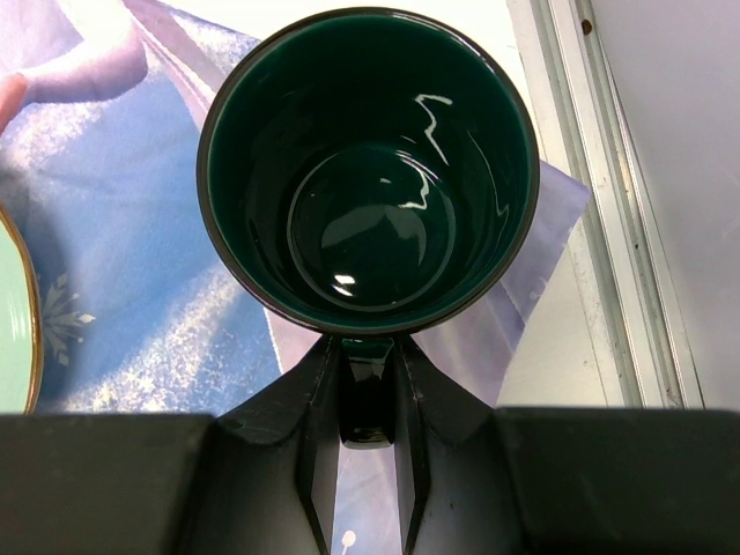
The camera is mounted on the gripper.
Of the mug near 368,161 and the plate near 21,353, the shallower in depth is the mug.
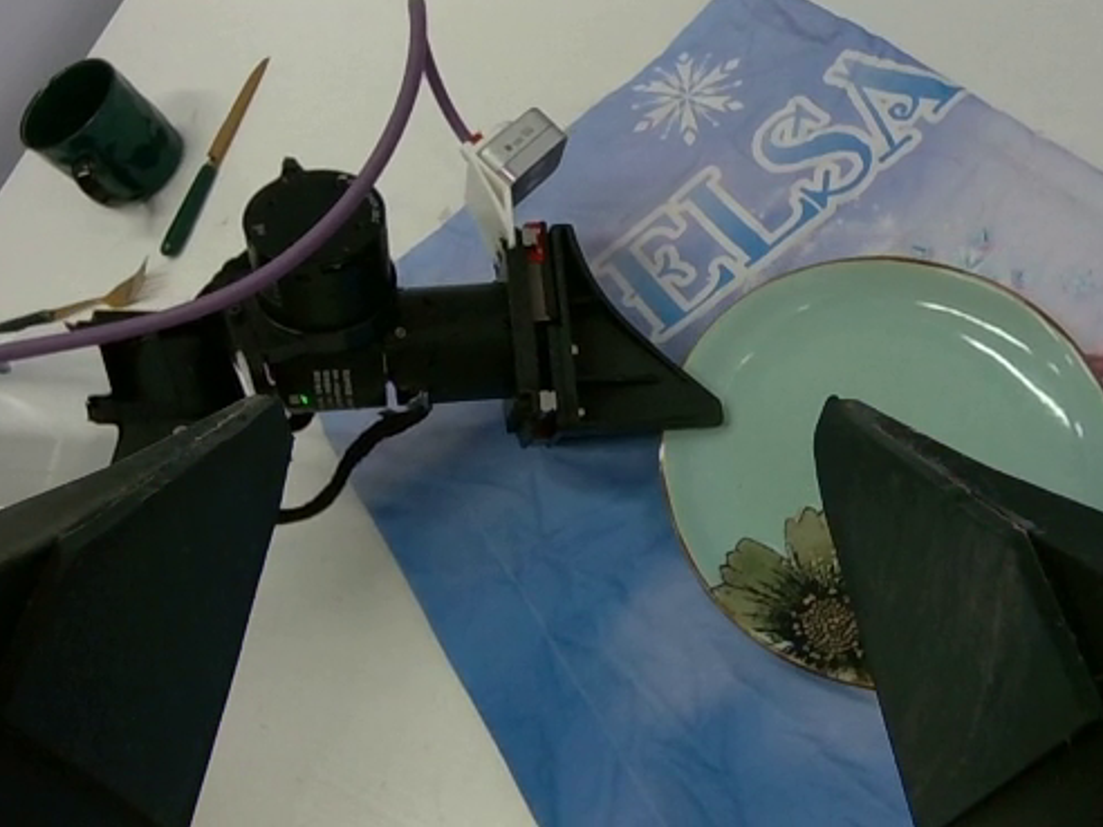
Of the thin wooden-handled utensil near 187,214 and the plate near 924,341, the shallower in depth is the plate.
